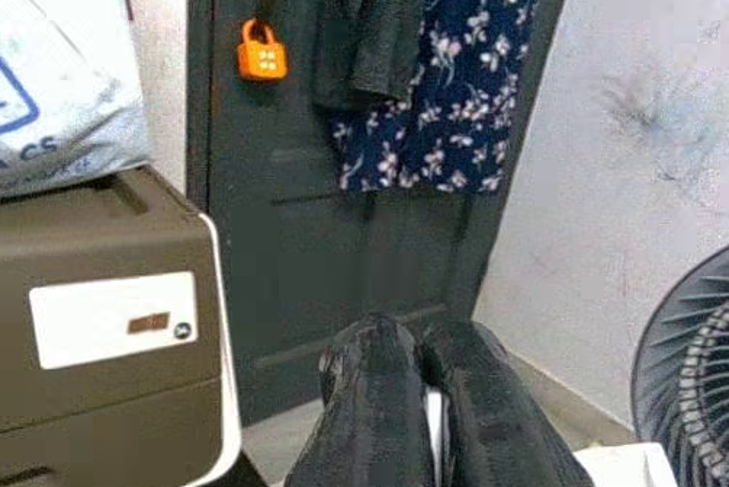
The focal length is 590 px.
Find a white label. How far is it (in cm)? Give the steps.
Pixel: (105, 319)
Edges: (35, 330), (195, 307)
Size in pixels = √((195 − 35)² + (330 − 307)²) = 162 px
Physical size ≈ 10.1 cm
Distance from the camera = focal length × physical size / size in pixels = 590 × 10.1 / 162 = 36.8 cm
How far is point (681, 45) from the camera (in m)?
1.124
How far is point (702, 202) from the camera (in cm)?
115.3
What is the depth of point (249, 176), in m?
0.974
